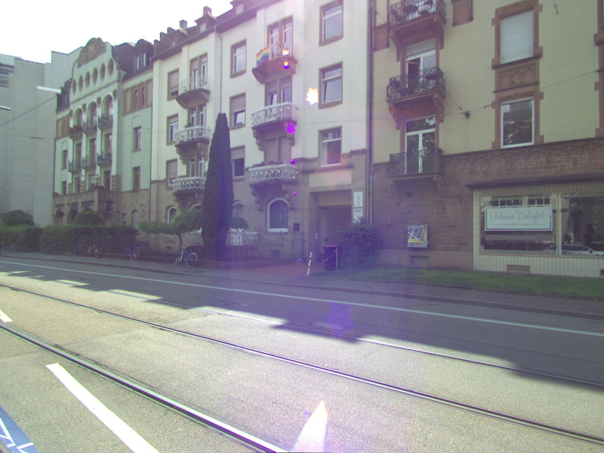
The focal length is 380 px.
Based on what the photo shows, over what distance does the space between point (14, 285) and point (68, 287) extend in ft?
6.07

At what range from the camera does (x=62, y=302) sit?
26.9 feet

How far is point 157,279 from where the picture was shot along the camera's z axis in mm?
13527

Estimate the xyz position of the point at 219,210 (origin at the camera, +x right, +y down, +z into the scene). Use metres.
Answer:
(-3.99, -0.75, 18.06)

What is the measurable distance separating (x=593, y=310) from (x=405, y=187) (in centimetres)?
1041

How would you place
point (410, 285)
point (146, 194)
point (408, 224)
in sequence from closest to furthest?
point (410, 285) → point (408, 224) → point (146, 194)

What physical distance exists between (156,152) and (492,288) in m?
27.2

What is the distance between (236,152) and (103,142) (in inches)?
695

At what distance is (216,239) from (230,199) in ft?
6.85

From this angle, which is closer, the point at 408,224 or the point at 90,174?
the point at 408,224

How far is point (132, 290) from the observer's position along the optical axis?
10274mm

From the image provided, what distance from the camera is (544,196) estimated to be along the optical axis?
1556cm

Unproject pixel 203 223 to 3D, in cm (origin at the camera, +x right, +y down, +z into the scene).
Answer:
(-489, -14, 1849)

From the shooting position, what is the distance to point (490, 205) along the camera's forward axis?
62.8 ft

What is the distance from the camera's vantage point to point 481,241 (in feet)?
53.1

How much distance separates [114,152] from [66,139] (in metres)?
12.2

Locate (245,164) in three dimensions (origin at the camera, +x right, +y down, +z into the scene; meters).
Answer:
(-3.71, -3.99, 24.78)

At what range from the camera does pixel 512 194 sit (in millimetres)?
15583

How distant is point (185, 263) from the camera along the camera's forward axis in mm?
17691

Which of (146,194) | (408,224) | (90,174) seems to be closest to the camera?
(408,224)

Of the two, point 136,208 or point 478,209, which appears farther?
point 136,208

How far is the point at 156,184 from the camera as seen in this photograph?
30400 millimetres

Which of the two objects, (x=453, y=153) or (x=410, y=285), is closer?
(x=410, y=285)
